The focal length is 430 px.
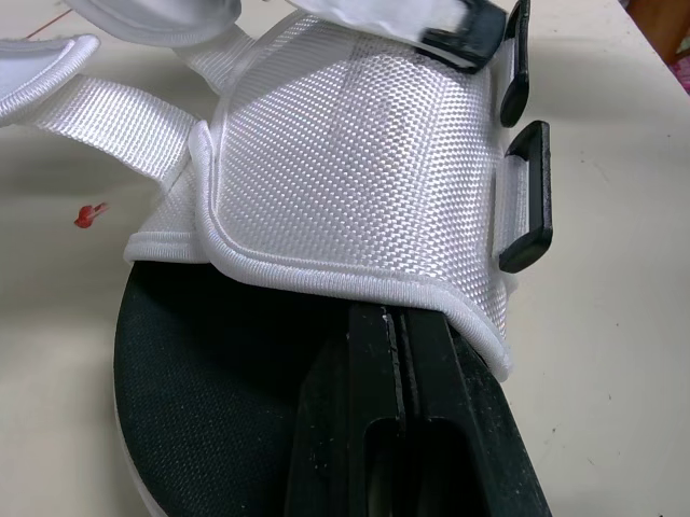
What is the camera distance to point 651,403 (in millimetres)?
105

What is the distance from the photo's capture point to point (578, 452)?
0.10 meters

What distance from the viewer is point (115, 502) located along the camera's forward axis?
0.295 ft

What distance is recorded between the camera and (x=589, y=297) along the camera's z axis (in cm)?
12.7

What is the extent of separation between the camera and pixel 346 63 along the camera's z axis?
0.331 ft

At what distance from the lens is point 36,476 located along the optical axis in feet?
0.31

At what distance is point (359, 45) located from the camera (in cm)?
10.1

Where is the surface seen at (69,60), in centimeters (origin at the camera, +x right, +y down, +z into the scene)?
(-7.1, -5.1, 10.7)

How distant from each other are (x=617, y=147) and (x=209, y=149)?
0.554ft

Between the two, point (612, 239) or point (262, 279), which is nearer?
point (262, 279)

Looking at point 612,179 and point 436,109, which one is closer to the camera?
point 436,109

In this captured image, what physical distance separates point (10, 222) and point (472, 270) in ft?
0.54

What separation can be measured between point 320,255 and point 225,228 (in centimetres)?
2.5

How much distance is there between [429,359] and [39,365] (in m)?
0.11

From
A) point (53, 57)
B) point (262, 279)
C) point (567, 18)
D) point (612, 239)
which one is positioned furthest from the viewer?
point (567, 18)

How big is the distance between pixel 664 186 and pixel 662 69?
0.11 m

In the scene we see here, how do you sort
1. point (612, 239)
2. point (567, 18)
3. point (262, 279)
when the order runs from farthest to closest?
point (567, 18), point (612, 239), point (262, 279)

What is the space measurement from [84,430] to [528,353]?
0.378 feet

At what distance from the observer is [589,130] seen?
0.19m

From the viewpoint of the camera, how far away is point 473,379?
0.216 ft

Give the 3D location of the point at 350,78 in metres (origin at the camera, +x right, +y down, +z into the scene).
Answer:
(0.001, -0.043, 0.099)

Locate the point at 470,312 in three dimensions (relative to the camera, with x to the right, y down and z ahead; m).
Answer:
(0.023, 0.010, 0.077)

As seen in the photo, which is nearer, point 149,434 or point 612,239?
point 149,434
